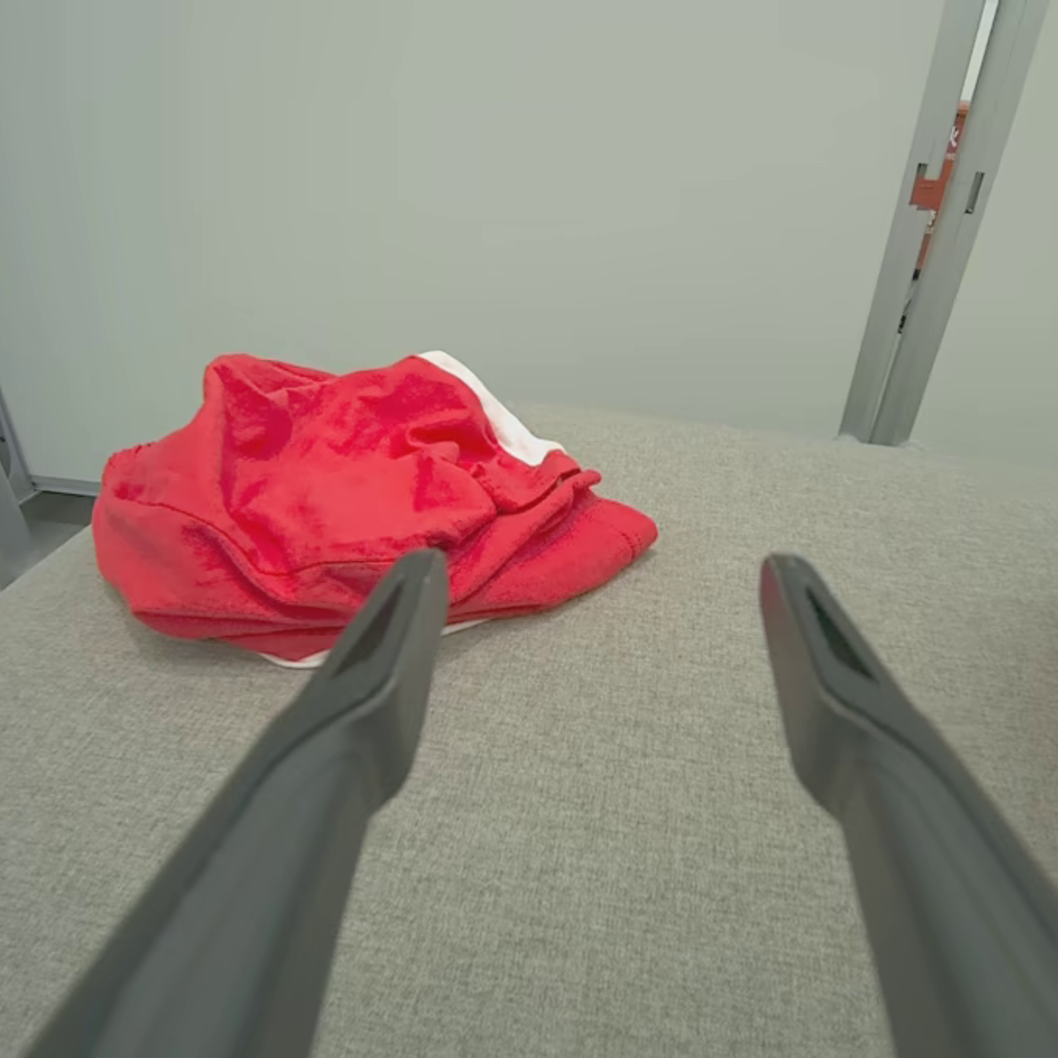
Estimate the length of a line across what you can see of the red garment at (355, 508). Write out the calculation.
Physical span: about 20.8 cm
Opposite edges: (95, 506), (638, 511)
Apparent span = sqrt((638 - 95)^2 + (511 - 506)^2) = 543 px
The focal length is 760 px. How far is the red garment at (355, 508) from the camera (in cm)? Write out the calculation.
Distance from the camera = focal length * physical span / apparent span = 760 * 20.8 / 543 = 29.1 cm
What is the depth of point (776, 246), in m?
0.698
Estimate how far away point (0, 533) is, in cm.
68.1
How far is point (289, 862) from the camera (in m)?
0.065
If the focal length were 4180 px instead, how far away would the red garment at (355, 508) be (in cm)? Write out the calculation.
Distance from the camera = focal length * physical span / apparent span = 4180 * 20.8 / 543 = 160.1 cm
